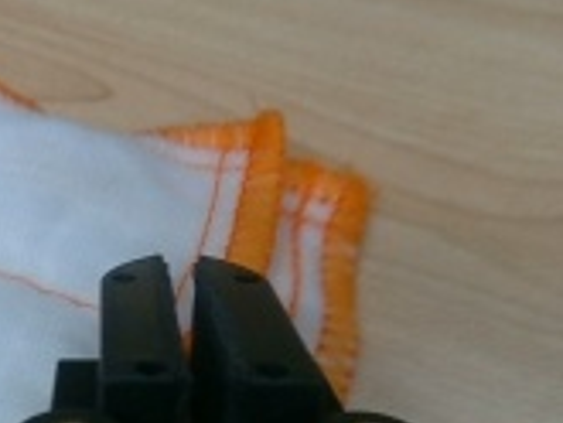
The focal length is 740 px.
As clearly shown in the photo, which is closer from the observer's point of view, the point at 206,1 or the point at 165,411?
the point at 165,411

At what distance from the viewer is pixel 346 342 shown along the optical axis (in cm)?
12.7

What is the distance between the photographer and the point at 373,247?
0.140 meters

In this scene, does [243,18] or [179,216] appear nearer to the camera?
[179,216]

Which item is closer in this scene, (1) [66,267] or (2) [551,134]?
(1) [66,267]

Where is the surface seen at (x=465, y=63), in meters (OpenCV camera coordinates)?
(0.036, -0.030, 0.168)

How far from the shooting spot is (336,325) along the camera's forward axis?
0.129 meters

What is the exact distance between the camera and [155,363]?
76mm

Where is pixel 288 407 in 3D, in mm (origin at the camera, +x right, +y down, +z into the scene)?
(1, 19, 74)

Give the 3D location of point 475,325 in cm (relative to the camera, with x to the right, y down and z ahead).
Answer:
(3.2, 2.0, 13.3)

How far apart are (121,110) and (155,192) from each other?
2.5 centimetres

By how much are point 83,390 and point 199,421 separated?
0.050 ft

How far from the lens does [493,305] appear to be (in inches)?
5.36

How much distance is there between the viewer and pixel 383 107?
0.521 feet

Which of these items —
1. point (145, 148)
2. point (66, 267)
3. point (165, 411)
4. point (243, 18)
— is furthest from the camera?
point (243, 18)

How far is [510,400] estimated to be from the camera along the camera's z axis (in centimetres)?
12.7

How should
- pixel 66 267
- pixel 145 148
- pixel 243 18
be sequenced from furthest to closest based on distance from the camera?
pixel 243 18 → pixel 145 148 → pixel 66 267

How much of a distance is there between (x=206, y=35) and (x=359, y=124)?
39 millimetres

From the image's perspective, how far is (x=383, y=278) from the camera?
0.137 metres

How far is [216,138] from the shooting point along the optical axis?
149 millimetres

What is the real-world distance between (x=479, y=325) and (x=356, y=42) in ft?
0.220

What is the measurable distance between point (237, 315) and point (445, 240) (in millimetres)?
65

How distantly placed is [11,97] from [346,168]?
2.71 inches
